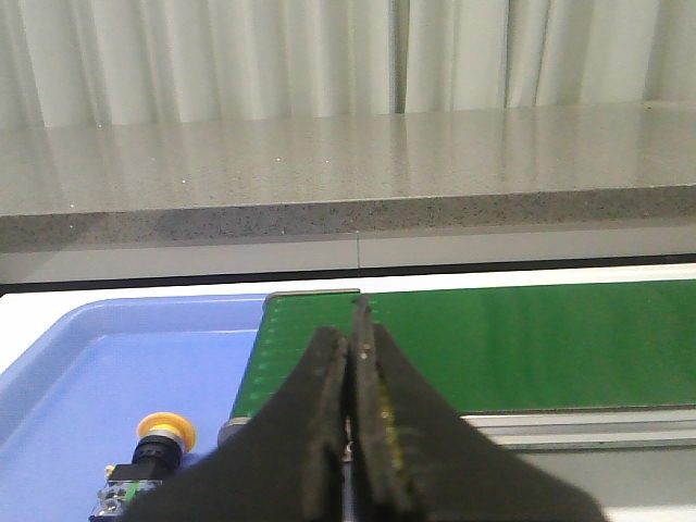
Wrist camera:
Work out how far the blue tray at pixel (x=88, y=359) is from the camera's viewpoint.
[A] 192.0 centimeters
[B] 48.8 centimeters
[C] 380.6 centimeters
[D] 96.8 centimeters
[B] 48.8 centimeters
Of the two, the button at pixel (x=154, y=445) and the spot at pixel (x=411, y=183), which one is farther back?
[A] the spot at pixel (x=411, y=183)
[B] the button at pixel (x=154, y=445)
[A] the spot at pixel (x=411, y=183)
Please report the distance between the lens and the spot at pixel (x=672, y=241).
[A] 89.0 centimeters
[B] 60.4 centimeters
[B] 60.4 centimeters
Distance from the spot at pixel (x=257, y=284) to the button at pixel (x=154, y=445)?
[A] 28.8 centimeters
[B] 14.3 centimeters
[C] 7.1 centimeters
[A] 28.8 centimeters
